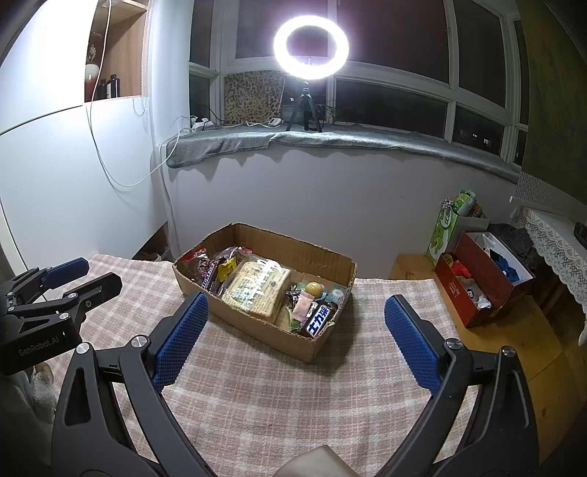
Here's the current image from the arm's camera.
**How much farther into the scene does the spot at pixel (154, 232) lie than the spot at pixel (244, 250)?
(A) 351 mm
(B) 180 mm**
(A) 351 mm

**I'm trying to tell which is farther from the camera, the spot at pixel (351, 212) or the spot at pixel (229, 404).
(A) the spot at pixel (351, 212)
(B) the spot at pixel (229, 404)**
(A) the spot at pixel (351, 212)

**Kindly provide the distance between the spot at pixel (229, 404) and the spot at pixel (154, 232).
(A) 758 mm
(B) 390 mm
(C) 201 mm
(D) 104 mm**
(A) 758 mm

**Which of the spot at pixel (128, 192) and the spot at pixel (436, 237) is the camera farther from?
(A) the spot at pixel (436, 237)
(B) the spot at pixel (128, 192)**
(A) the spot at pixel (436, 237)

